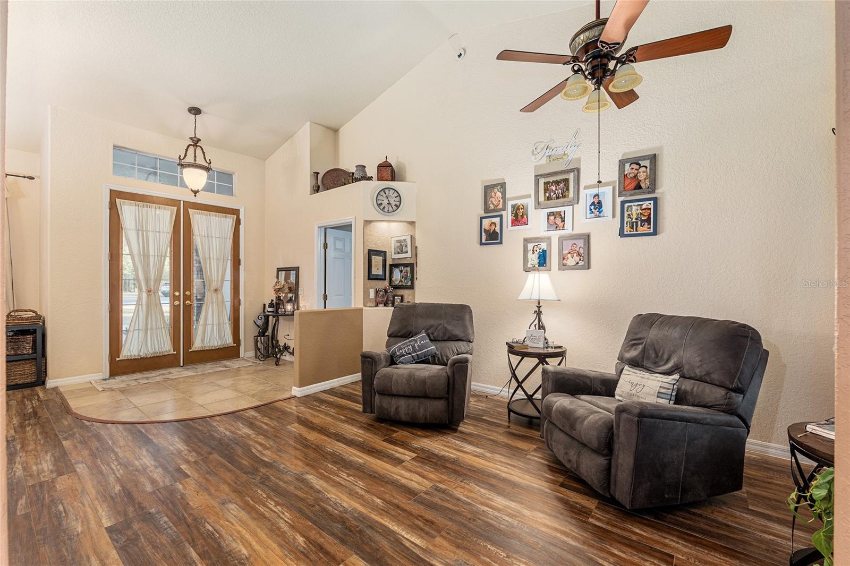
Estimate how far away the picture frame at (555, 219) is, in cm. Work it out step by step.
Edges: (541, 220), (573, 220)
Actual size ≈ 30.5 cm
Apparent size = 573 − 541 = 32 px
Focal length ≈ 330 px
Depth = focal length × actual size ÷ apparent size = 330 × 30.5 ÷ 32 = 314.5 cm
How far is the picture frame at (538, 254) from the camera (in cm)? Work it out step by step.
Edges: (538, 236), (538, 271)
Actual size ≈ 34.4 cm
Apparent size = 271 − 236 = 35 px
Depth = focal length × actual size ÷ apparent size = 330 × 34.4 ÷ 35 = 324.3 cm
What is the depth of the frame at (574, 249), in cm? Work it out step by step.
Edges: (574, 233), (574, 270)
Actual size ≈ 34.6 cm
Apparent size = 270 − 233 = 37 px
Depth = focal length × actual size ÷ apparent size = 330 × 34.6 ÷ 37 = 308.6 cm
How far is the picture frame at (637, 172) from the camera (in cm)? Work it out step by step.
Edges: (638, 156), (638, 195)
Actual size ≈ 33.2 cm
Apparent size = 195 − 156 = 39 px
Depth = focal length × actual size ÷ apparent size = 330 × 33.2 ÷ 39 = 280.9 cm
